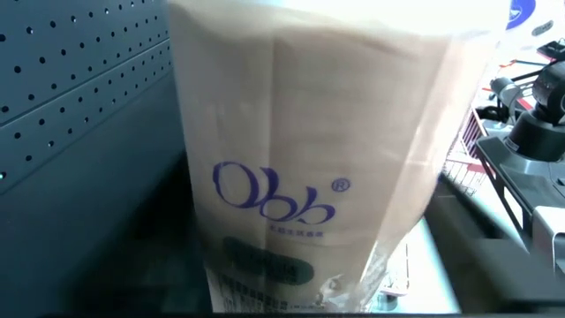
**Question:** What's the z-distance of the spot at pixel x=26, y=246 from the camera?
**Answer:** approximately 22.3 centimetres

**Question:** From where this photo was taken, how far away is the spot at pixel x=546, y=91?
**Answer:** approximately 46.5 centimetres

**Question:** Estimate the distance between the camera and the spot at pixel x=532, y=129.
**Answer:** approximately 49.3 centimetres

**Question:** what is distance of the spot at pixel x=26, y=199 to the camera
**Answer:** approximately 25.2 centimetres

